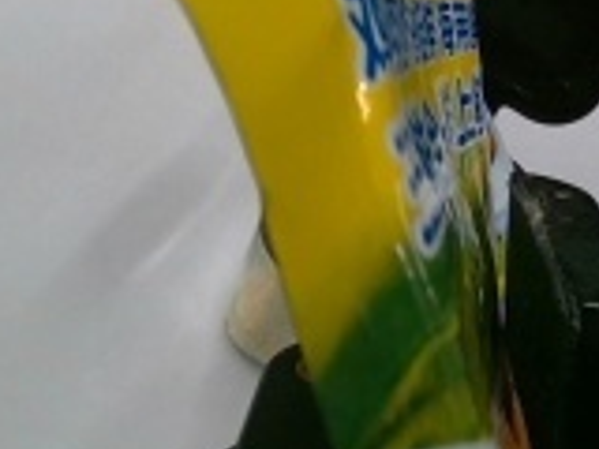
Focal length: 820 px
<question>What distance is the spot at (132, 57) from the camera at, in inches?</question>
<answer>13.9</answer>
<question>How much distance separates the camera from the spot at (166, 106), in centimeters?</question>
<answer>34.3</answer>
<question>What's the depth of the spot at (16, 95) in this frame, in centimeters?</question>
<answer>32.9</answer>
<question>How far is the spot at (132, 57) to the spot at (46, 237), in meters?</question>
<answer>0.092</answer>
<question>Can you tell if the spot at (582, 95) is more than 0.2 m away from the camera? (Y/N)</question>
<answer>Y</answer>
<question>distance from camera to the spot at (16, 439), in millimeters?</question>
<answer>263</answer>
